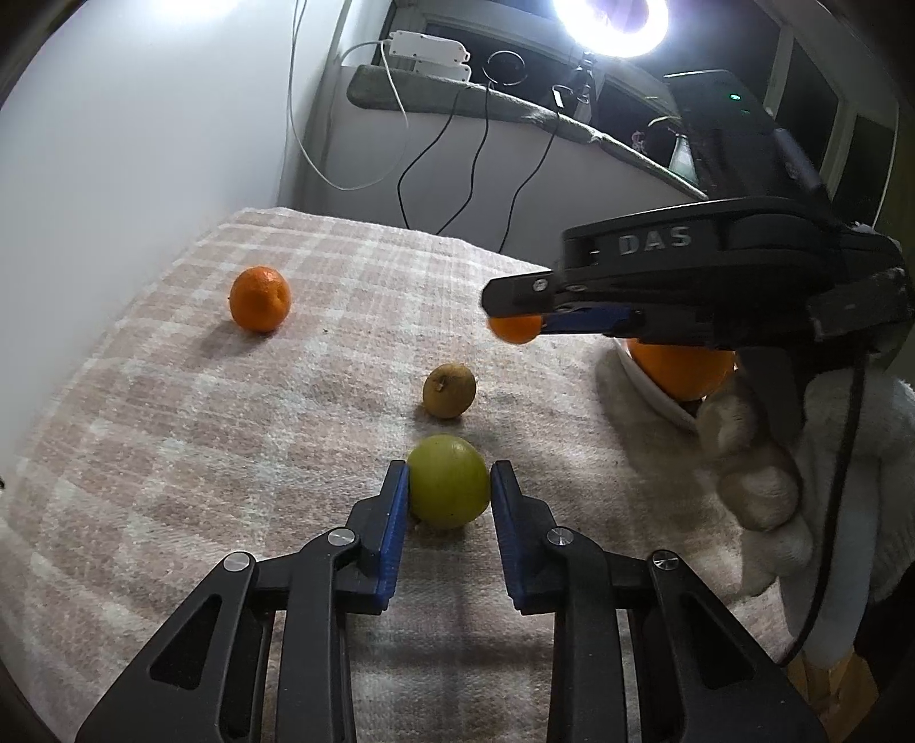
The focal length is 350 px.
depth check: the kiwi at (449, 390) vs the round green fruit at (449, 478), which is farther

The kiwi.

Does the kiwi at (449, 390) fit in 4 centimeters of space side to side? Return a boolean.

True

